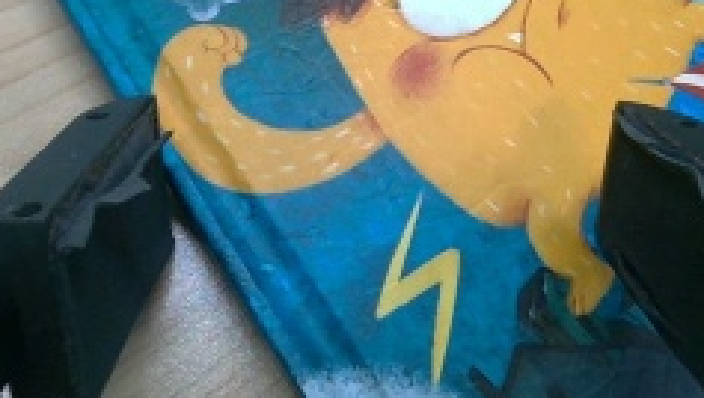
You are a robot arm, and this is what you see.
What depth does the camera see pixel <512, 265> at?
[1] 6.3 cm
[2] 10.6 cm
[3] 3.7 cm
[2]
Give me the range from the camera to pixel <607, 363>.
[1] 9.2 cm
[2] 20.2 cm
[1]
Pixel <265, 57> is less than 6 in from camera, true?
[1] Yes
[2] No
[1]
